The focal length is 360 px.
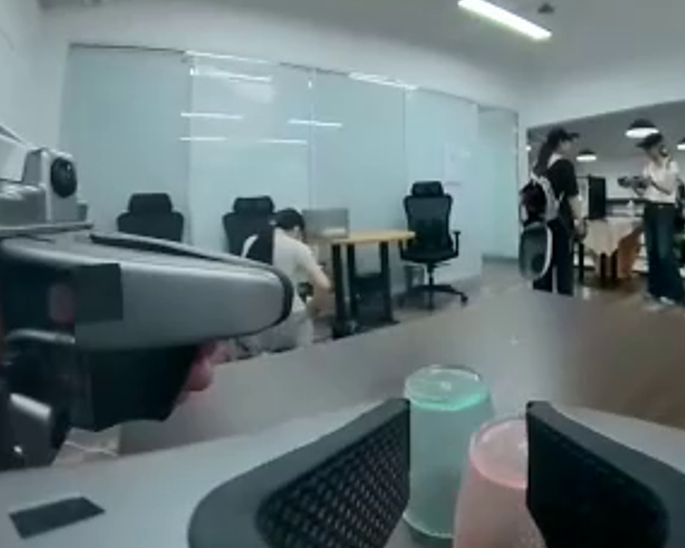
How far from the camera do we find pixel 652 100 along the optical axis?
277.3 cm

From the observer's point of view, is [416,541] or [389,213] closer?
[416,541]

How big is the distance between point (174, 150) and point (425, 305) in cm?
261.8

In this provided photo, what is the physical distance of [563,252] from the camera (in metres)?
2.35

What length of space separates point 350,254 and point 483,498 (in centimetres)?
326.0

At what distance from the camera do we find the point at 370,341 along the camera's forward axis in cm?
58.3

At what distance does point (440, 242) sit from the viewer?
11.547ft

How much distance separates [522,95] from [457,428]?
5494 mm

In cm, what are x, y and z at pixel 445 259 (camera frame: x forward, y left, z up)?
(326.5, -92.3, 12.2)

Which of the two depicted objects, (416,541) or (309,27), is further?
(309,27)

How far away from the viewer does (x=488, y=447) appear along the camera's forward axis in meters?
0.16

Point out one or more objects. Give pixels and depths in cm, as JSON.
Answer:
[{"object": "pink cup", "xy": [498, 525], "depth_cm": 13.9}]

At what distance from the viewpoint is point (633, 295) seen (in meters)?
2.67

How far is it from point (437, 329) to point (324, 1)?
3909 mm

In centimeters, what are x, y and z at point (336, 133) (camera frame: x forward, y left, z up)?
(356.8, 10.7, 138.0)

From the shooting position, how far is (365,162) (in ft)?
12.19

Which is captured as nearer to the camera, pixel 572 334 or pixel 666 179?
pixel 572 334

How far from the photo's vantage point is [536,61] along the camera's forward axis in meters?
4.05
